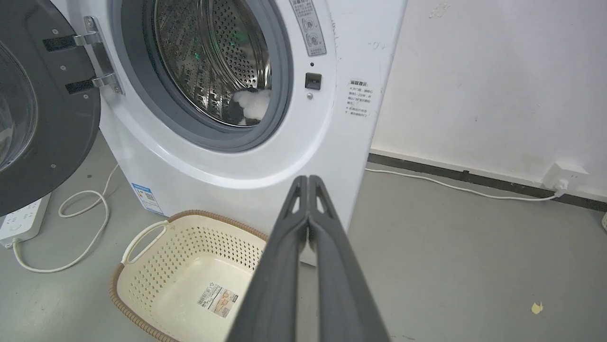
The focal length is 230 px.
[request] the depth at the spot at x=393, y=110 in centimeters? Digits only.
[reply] 82.4
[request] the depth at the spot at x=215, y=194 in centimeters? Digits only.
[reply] 53.6
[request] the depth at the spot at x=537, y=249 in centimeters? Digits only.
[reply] 65.9
